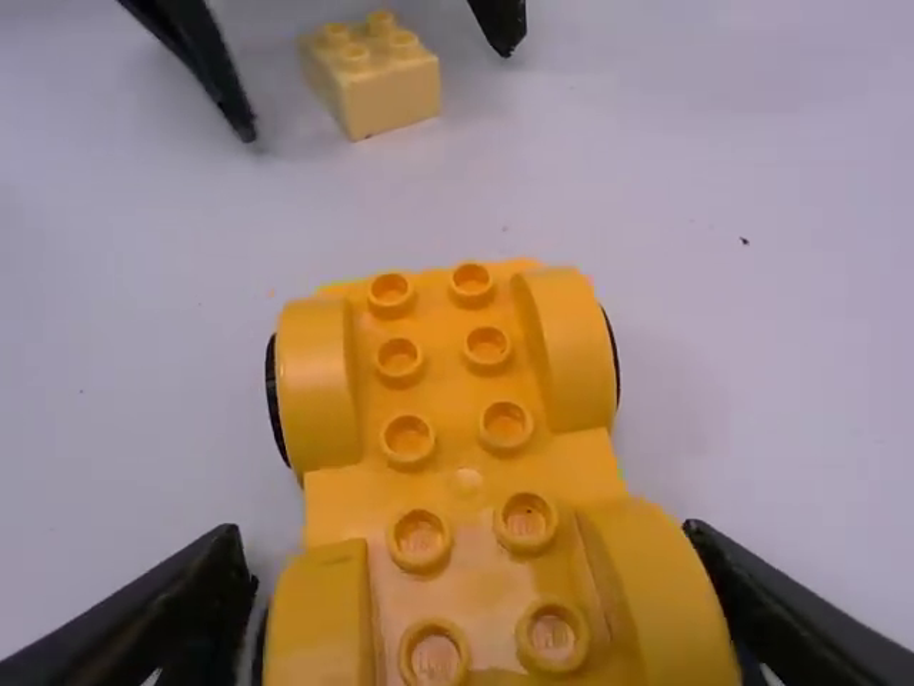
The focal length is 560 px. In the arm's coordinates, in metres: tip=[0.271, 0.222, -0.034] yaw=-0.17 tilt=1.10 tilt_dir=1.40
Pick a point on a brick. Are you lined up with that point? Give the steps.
Brick: at (374, 82)
Spot straight below the gripper: (462, 555)
Gap right in the picture ≈ -0.025 m
Gap up in the picture ≈ 0.135 m
Picture right, in the arm's axes = (cos(yaw), sin(yaw)) = (cos(-0.17), sin(-0.17)) = (0.986, -0.169)
Picture up, in the arm's axes = (-sin(yaw), cos(yaw)) = (0.169, 0.986)
Move = gap right × picture right + gap up × picture up = -0.025 × (0.986, -0.169) + 0.135 × (0.169, 0.986) = (-0.002, 0.137) m
Goal = tip + move = (0.271, 0.222) + (-0.002, 0.137) = (0.269, 0.359) m
Distance to move = √((-0.002)² + 0.137²) = 0.137 m
Lined up (within 0.02 m)? 0.137 ≥ 0.02, so no
